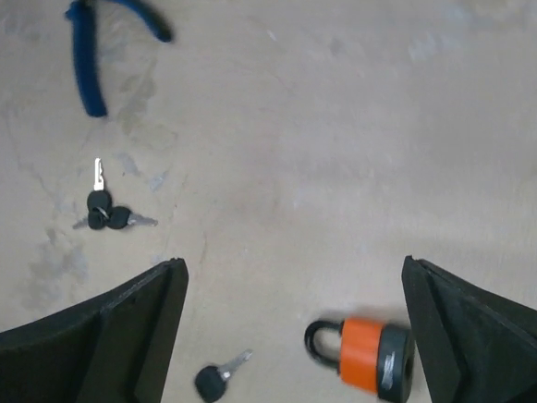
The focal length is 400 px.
<question>Starting at the key at [122, 218] in the picture, which direction, right or left, leads horizontally to the orange padlock?</question>
<answer>right</answer>
<question>From the camera's view, is it untrue that the key at [122, 218] is not to the right of the orange padlock?</question>
<answer>no</answer>
<question>Suppose the image is a map with north at the bottom. Is the orange padlock north of the key at [122, 218]?</question>
<answer>yes</answer>
<question>If this picture were rotated 90 degrees clockwise, which of the key at [122, 218] or the orange padlock would be further left?</question>
<answer>the orange padlock</answer>
